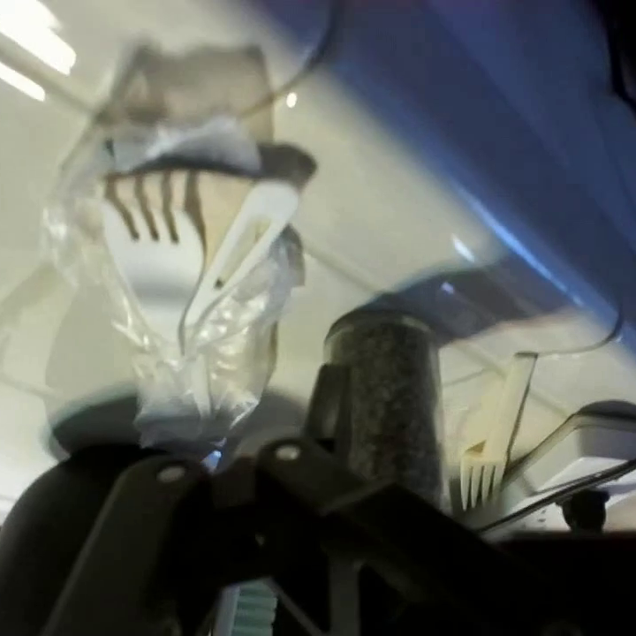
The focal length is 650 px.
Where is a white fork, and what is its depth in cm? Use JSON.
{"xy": [158, 273], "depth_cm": 18.7}
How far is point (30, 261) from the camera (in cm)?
19.1
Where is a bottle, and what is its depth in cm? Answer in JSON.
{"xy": [397, 389], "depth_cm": 20.8}
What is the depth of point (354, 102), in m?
0.152
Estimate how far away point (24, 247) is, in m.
0.186
